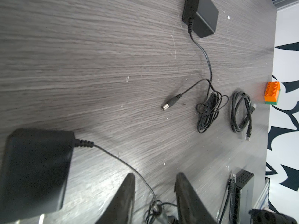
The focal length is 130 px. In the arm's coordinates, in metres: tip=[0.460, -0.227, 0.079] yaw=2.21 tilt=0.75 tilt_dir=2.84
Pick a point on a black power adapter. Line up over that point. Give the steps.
Black power adapter: at (33, 172)
Going straight down, the gripper lands at: (120, 154)
Offset right in the image ≈ -0.068 m
Offset up in the image ≈ 0.014 m, after correcting for the viewing angle (in raw pixels, the point is below the landing spot)
Image right, in the arm's axes = (cos(yaw), sin(yaw)) = (cos(2.21), sin(2.21)) = (-0.597, 0.803)
Image up, in the arm's axes = (-sin(yaw), cos(yaw)) = (-0.803, -0.597)
Move = offset right × image right + offset up × image up = -0.068 × (-0.597, 0.803) + 0.014 × (-0.803, -0.597) = (0.029, -0.063) m
New position = tip + move = (0.460, -0.227) + (0.029, -0.063) = (0.489, -0.290) m
Length of the move = √(0.029² + (-0.063)²) = 0.069 m
Lined up before the move (within 0.02 m)? 0.069 ≥ 0.02, so no
